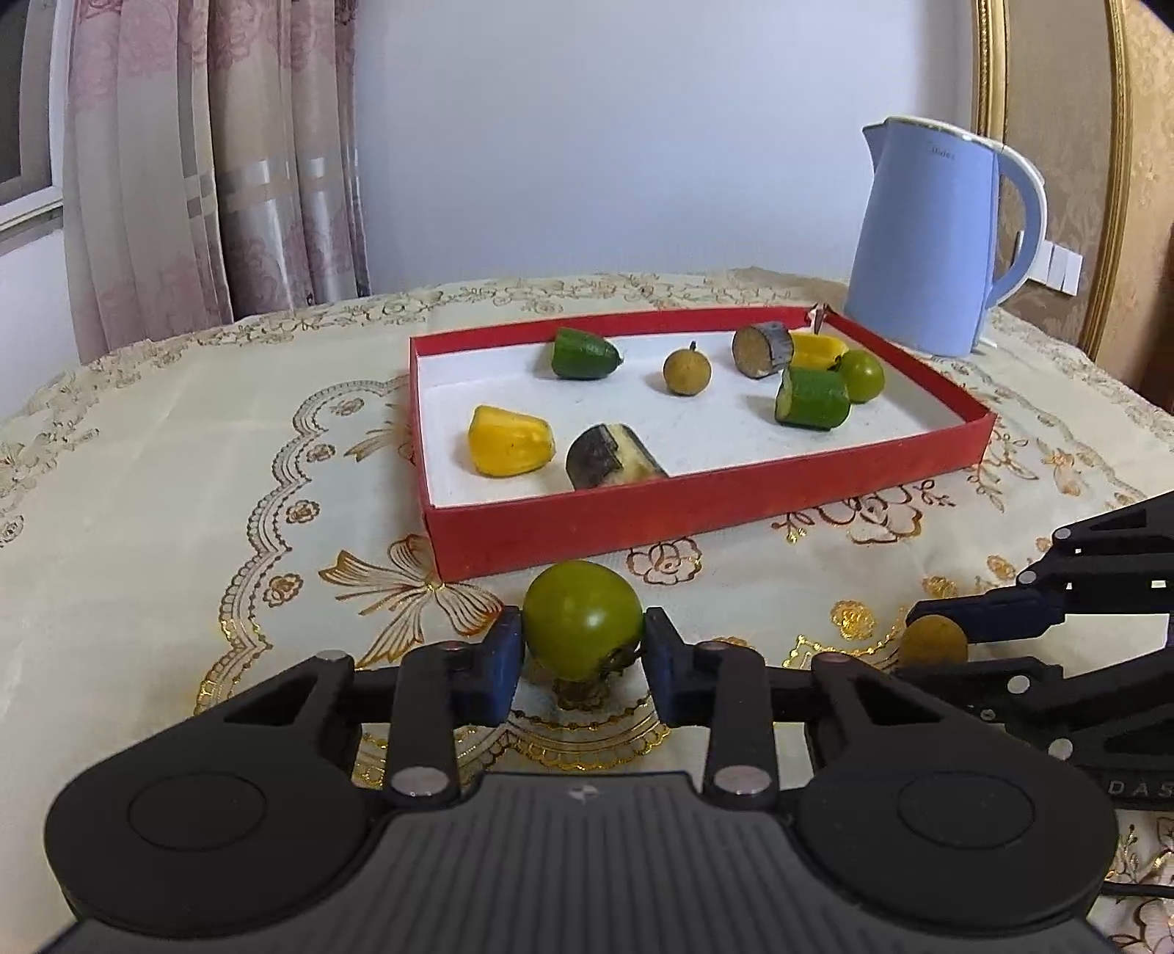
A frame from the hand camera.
Which way across the photo must the red tray at 734,506 be dragged so that it reaches the blue kettle? Answer right or left. Right
to bring the blue kettle to the red tray at 734,506, closer to camera or farther from camera? Closer
The green fruit at 581,619 narrower than 23 mm? Nope
Does the green fruit at 581,619 have to move farther from or closer to the camera to get to the red tray at 734,506? Farther
